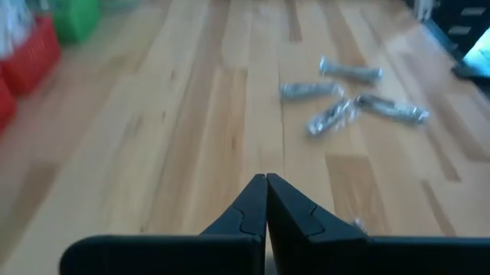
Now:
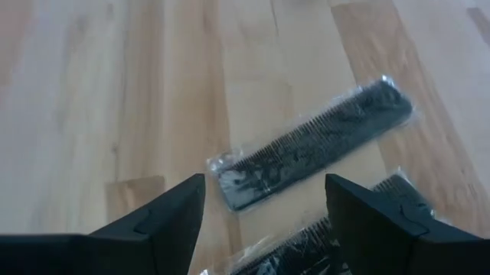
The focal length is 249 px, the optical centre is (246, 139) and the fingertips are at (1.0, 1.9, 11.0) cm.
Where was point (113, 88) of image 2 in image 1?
[152, 178]
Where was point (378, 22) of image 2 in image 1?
[358, 177]
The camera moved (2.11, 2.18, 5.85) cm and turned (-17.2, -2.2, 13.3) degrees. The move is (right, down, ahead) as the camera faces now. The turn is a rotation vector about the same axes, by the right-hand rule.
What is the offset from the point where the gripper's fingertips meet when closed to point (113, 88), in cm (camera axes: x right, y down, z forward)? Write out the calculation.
Same point in image 1: (152, 178)
Lens distortion: small
Without the rotation = (152, 178) rotated by (17.2, 2.2, -13.3) degrees = (167, 122)
Shift in x = 167 − 113 = 54 px
Pixels from centre = 167 − 246 = -79 px
Depth = (focal length × move right − pixels from centre × move ahead) / shift = (249 × 2.11 − (-79) × 5.85) / 54 = (525.39 − (-462.15)) / 54 = 987.54 / 54 = 18.3 cm
Right of the camera = (x − centre x) × depth / focal length = (113 − 246) × 18.3 / 249 = -9.8 cm
Down from the camera = (y − centre y) × depth / focal length = (88 − 139) × 18.3 / 249 = -3.7 cm
Offset = (right, down, depth) − fingertips = (-9.8, -3.7, 18.3) − (1.0, 1.9, 11.0) = (-10.8, -5.6, 7.3) cm
Between the fingers? no
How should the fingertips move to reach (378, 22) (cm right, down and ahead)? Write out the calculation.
Same point in image 1: (358, 177)
Lens distortion: small
Without the rotation = (358, 177) rotated by (17.2, 2.2, -13.3) degrees = (369, 73)
Shift in y = 73 − 22 = 51 px
Pixels from centre = 73 − 139 = -66 px
Depth = (focal length × move down − pixels from centre × move ahead) / shift = (249 × 2.18 − (-66) × 5.85) / 51 = (542.82 − (-386.1)) / 51 = 928.92 / 51 = 18.2 cm
Right of the camera ≈ 9.8 cm
Down from the camera ≈ -8.7 cm
Offset = (right, down, depth) − fingertips = (9.8, -8.7, 18.2) − (1.0, 1.9, 11.0) = (8.8, -10.6, 7.2) cm
Between the fingers? no
